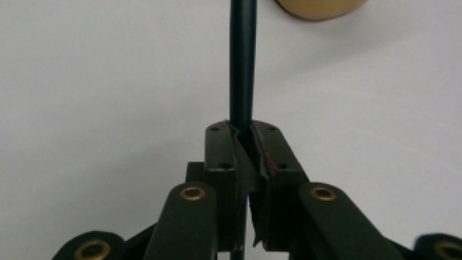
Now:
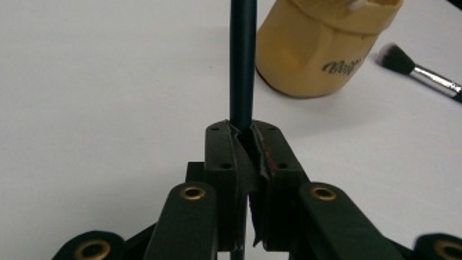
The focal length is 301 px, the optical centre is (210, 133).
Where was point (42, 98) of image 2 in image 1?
[45, 55]
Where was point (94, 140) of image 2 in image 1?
[106, 95]
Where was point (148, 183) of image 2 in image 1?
[165, 134]
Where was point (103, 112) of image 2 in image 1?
[109, 63]
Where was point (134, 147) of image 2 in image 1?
[147, 98]
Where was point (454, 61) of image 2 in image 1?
out of view
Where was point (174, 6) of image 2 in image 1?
out of view
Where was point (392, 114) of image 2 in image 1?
[420, 27]
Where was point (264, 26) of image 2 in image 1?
out of view
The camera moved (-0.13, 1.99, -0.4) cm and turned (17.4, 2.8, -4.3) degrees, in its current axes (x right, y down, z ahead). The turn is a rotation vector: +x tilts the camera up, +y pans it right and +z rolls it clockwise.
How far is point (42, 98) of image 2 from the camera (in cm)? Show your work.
Match in image 1: (45, 55)
Lens distortion: small
Without the rotation = (45, 55) rotated by (-17.4, -2.8, 4.3) degrees = (35, 135)
Parallax in y = 135 - 98 = 37 px
Pixels from centre = 135 - 133 = 2 px
Depth = (focal length · move down - pixels from centre · move ahead) / parallax = (301 · 1.99 - 2 · (-0.4)) / 37 = (598.99 - (-0.8)) / 37 = 599.79 / 37 = 16.2 cm
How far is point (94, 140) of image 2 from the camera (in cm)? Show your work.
Match in image 1: (106, 95)
Lens distortion: small
Without the rotation = (106, 95) rotated by (-17.4, -2.8, 4.3) degrees = (88, 179)
Parallax in y = 179 - 140 = 39 px
Pixels from centre = 179 - 133 = 46 px
Depth = (focal length · move down - pixels from centre · move ahead) / parallax = (301 · 1.99 - 46 · (-0.4)) / 39 = (598.99 - (-18.4)) / 39 = 617.39 / 39 = 15.8 cm
